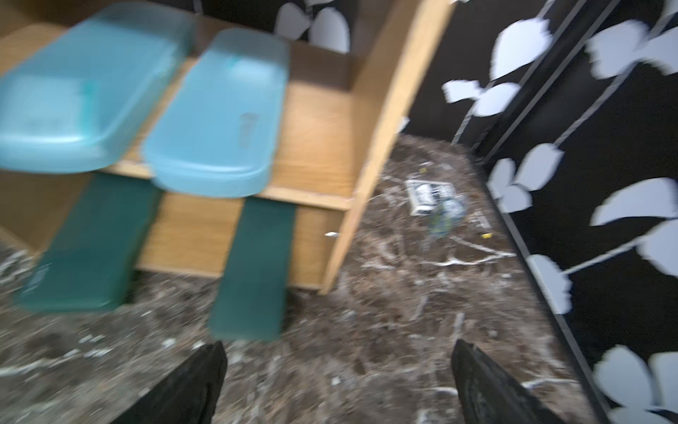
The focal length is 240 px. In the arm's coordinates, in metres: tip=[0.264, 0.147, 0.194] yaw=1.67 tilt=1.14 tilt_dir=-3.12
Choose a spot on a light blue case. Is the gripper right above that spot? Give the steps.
Light blue case: at (210, 143)
Going straight down, the gripper lands at: (306, 392)
Gap right in the image ~ -0.084 m
Gap up in the image ~ 0.109 m
Image right, in the arm's axes = (cos(yaw), sin(yaw)) = (cos(1.67), sin(1.67)) = (-0.099, 0.995)
Image up, in the arm's axes = (-sin(yaw), cos(yaw)) = (-0.995, -0.099)
Move = gap right * image right + gap up * image up = -0.084 * (-0.099, 0.995) + 0.109 * (-0.995, -0.099) = (-0.100, -0.094) m
Target = tip + move = (0.264, 0.147) + (-0.100, -0.094) = (0.164, 0.053) m
Distance to move = sqrt((-0.100)**2 + (-0.094)**2) = 0.137 m
Lined up (within 0.02 m)? 0.137 >= 0.02, so no
